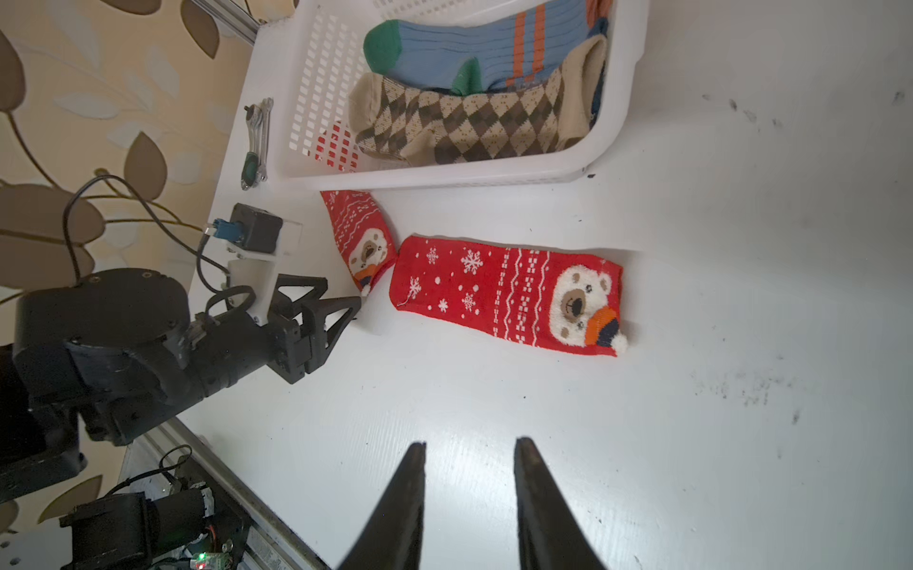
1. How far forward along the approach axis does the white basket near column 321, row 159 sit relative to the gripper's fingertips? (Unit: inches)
Around 12.8 inches forward.
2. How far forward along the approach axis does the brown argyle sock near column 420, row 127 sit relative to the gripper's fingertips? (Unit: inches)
Around 11.9 inches forward.
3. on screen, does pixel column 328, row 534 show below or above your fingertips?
Pixel column 328, row 534 appears below the fingertips in the 2D image.
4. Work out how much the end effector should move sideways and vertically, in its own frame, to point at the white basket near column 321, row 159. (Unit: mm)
Go 160 millimetres left and 42 millimetres up.
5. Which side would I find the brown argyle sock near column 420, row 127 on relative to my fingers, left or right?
I'd say left.
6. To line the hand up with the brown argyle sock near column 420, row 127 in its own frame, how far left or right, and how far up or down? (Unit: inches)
You'd move 1.6 inches left and 2.9 inches up.
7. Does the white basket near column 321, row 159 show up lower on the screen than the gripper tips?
No.
